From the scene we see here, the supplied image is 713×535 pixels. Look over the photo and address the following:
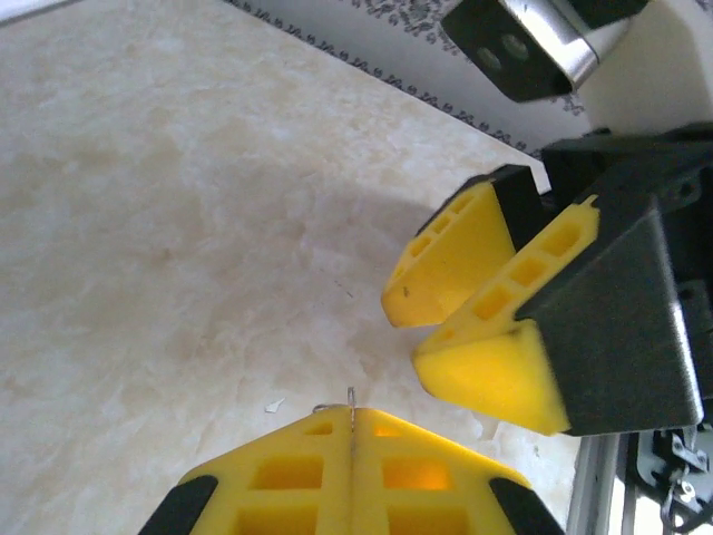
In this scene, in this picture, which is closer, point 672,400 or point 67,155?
point 672,400

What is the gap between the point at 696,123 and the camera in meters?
0.125

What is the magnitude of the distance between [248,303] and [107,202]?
15.6cm

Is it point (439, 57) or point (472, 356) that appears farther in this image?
point (439, 57)

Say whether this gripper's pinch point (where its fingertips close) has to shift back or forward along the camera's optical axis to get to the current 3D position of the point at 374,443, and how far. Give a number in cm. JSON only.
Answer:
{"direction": "back", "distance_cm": 2.0}

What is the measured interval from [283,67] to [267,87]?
5.1 centimetres

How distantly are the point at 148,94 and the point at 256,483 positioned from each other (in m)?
0.498

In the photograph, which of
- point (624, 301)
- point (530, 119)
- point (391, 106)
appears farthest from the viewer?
point (530, 119)

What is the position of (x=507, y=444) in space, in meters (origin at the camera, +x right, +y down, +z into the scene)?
(0.118, 0.129, 0.324)

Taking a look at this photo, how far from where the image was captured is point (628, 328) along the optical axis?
0.324 feet

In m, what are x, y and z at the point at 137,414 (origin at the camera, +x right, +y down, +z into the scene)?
(-0.138, 0.093, 0.283)

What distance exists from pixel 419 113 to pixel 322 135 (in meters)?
0.144

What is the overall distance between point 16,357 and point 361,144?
1.216ft

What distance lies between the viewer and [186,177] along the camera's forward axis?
409mm

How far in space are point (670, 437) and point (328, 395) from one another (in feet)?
0.891

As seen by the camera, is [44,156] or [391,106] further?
[391,106]

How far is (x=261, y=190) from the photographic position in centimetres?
42.0

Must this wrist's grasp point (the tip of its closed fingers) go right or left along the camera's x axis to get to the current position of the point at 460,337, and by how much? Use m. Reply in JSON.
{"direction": "right", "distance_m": 0.028}

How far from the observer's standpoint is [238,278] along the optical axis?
1.176 ft

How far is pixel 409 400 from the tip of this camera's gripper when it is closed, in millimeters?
247

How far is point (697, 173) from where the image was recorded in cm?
9.7

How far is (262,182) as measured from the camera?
1.398 ft

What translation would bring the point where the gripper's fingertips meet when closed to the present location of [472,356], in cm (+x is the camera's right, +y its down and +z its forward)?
(3.0, -1.3, 1.4)

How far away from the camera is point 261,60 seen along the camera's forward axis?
549 mm

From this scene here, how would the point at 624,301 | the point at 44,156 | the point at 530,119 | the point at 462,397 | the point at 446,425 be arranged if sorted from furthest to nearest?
1. the point at 530,119
2. the point at 44,156
3. the point at 446,425
4. the point at 462,397
5. the point at 624,301

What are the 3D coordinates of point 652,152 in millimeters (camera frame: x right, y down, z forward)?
(78, -31, 111)

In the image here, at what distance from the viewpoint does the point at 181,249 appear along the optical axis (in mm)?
362
